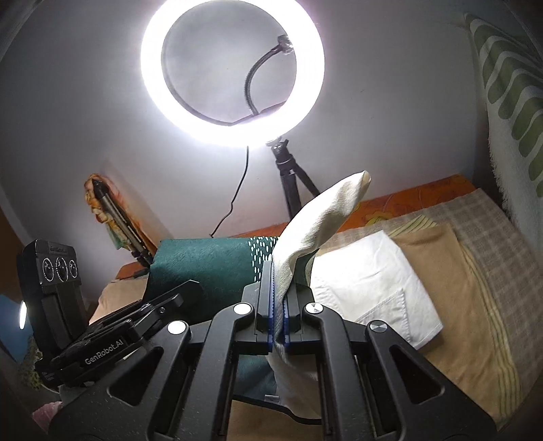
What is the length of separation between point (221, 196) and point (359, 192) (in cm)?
38.1

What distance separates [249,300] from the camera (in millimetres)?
90

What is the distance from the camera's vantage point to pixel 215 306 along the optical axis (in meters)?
0.153

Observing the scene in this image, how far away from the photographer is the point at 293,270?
0.354 feet

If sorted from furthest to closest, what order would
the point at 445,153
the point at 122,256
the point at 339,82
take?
the point at 122,256 → the point at 445,153 → the point at 339,82

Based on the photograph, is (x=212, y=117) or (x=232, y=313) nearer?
(x=232, y=313)

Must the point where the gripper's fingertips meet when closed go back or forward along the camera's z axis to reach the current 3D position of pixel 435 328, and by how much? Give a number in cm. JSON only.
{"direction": "forward", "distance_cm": 2.1}

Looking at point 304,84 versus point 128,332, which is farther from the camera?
point 304,84

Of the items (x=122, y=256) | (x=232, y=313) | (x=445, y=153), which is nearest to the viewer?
(x=232, y=313)

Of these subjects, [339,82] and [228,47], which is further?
[339,82]

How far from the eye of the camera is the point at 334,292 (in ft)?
0.795

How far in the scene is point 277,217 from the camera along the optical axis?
1.573ft

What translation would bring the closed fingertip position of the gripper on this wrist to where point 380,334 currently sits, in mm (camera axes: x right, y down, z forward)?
(39, 7, -69)

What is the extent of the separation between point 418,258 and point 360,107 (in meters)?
0.275

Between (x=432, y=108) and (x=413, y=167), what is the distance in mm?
143

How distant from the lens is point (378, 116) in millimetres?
320

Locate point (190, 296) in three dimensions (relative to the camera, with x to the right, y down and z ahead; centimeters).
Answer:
(-6.5, 6.3, 14.8)

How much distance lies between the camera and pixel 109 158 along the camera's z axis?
1.313 feet

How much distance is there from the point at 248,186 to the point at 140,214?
0.334 metres

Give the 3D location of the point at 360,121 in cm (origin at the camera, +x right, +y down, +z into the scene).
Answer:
(16.0, -17.2, 33.3)

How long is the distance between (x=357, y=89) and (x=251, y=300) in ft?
1.197

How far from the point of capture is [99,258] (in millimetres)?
687

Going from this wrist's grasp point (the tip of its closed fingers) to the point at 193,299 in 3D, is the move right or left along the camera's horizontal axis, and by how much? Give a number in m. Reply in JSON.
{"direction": "left", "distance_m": 0.064}

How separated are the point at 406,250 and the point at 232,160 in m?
0.355

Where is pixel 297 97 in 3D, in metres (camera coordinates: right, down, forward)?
(0.030, -0.143, 0.225)

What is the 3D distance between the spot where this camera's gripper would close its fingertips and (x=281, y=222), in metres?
0.359

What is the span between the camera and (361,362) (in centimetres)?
6.2
